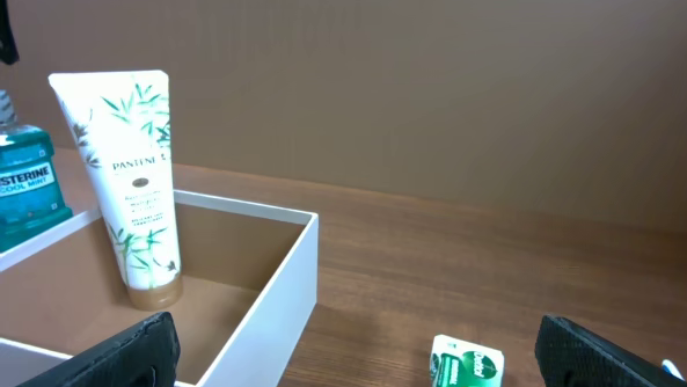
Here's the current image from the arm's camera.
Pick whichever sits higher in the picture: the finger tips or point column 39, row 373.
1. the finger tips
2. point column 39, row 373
1
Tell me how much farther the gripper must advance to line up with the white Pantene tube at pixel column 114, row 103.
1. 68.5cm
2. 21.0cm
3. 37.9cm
2
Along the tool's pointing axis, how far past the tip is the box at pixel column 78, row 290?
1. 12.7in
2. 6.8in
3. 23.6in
2
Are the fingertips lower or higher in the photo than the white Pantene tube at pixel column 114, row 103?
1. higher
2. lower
2
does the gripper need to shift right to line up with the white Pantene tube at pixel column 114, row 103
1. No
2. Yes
1
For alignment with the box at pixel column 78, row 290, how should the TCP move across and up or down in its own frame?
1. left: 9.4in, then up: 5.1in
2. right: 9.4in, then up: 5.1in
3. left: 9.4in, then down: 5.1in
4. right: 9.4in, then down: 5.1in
3
